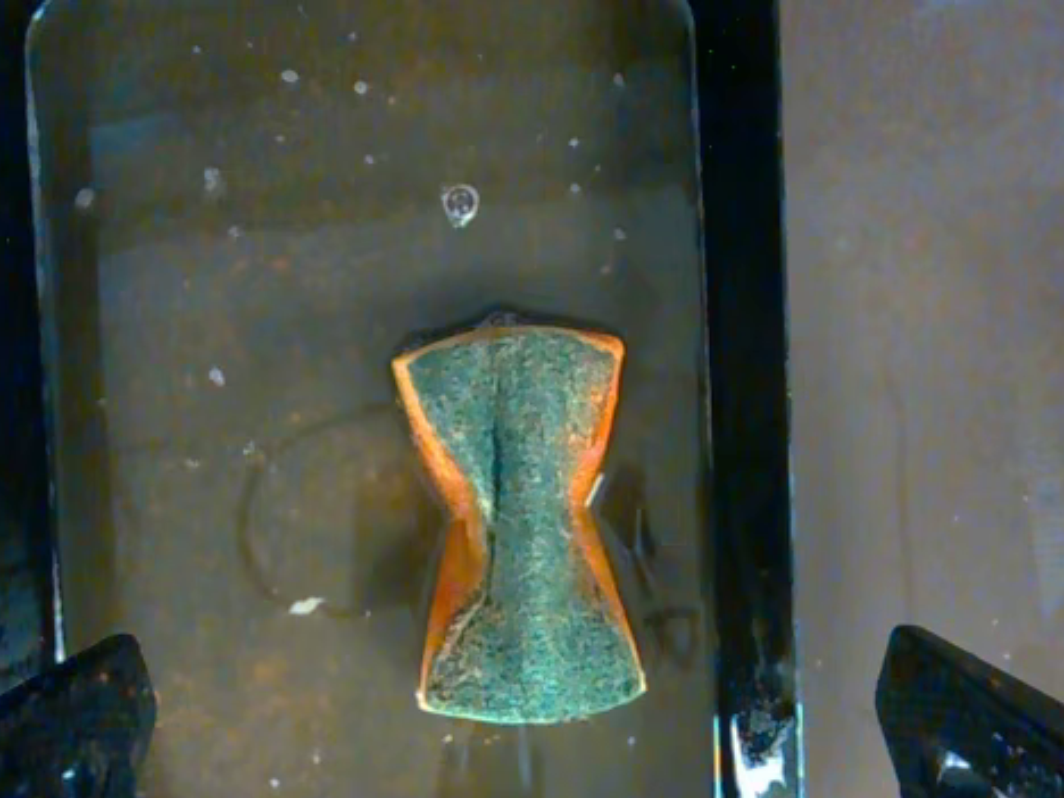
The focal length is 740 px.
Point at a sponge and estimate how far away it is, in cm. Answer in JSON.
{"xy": [505, 387], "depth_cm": 16.7}
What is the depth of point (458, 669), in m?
0.170
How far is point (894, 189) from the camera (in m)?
0.198
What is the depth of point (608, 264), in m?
0.194
